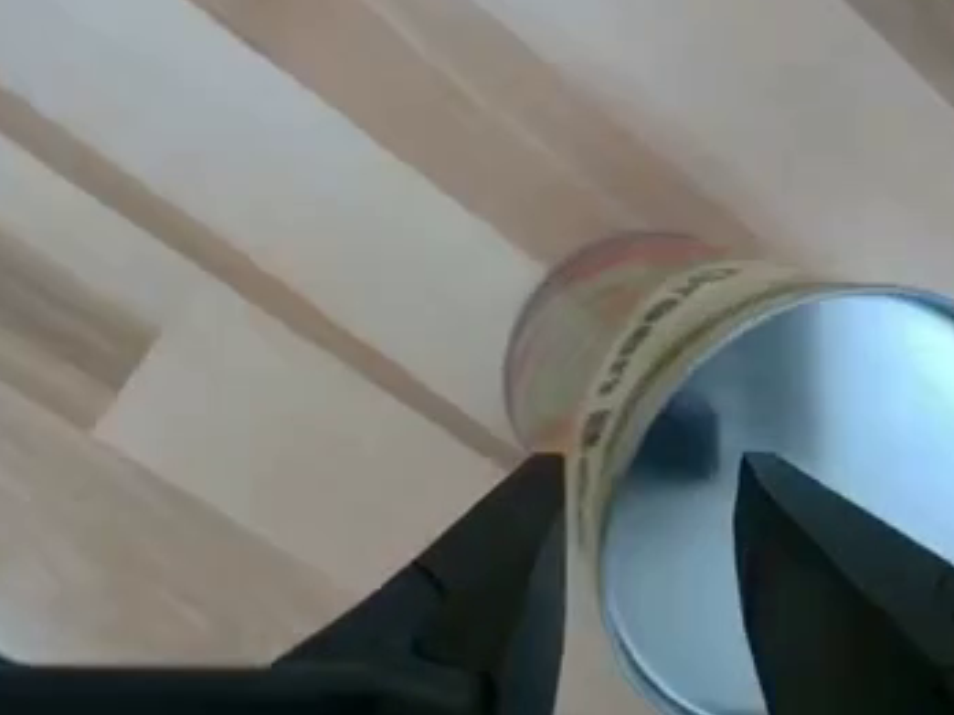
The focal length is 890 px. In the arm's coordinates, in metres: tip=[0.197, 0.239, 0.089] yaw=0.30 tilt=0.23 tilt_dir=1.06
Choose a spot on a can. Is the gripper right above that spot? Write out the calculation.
Can: pixel (700, 354)
Going straight down, the gripper lands at: (649, 486)
Offset right in the picture: about 0.005 m
Offset up in the picture: about 0.017 m
Picture right, in the arm's axes = (cos(yaw), sin(yaw)) = (cos(0.30), sin(0.30)) = (0.955, 0.296)
Picture up, in the arm's axes = (-sin(yaw), cos(yaw)) = (-0.296, 0.955)
Move = offset right * picture right + offset up * picture up = 0.005 * (0.955, 0.296) + 0.017 * (-0.296, 0.955) = (0.000, 0.018) m
New position = tip + move = (0.197, 0.239) + (0.000, 0.018) = (0.197, 0.257) m
Length of the move = sqrt(0.000^2 + 0.018^2) = 0.018 m
Lined up (within 0.02 m)? 0.018 < 0.02, so yes
